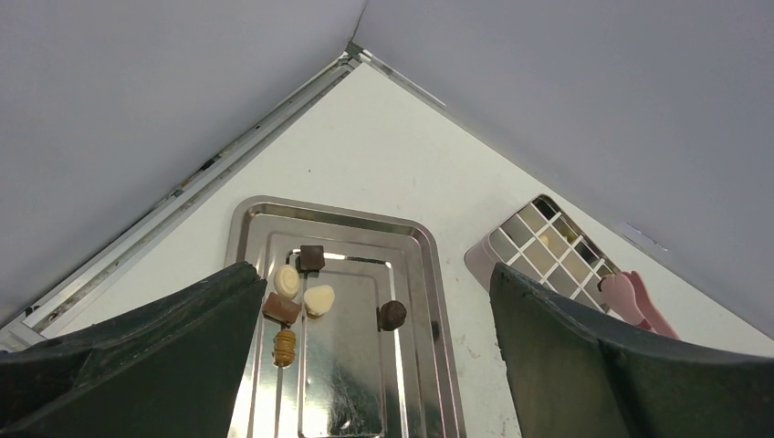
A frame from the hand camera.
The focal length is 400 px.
lateral correction for the chocolate at (393, 312): right
TCP to the chocolate at (393, 312) along tool axis: 125 millimeters
jaw tip to the silver tray at (366, 385) distance: 300 millimeters
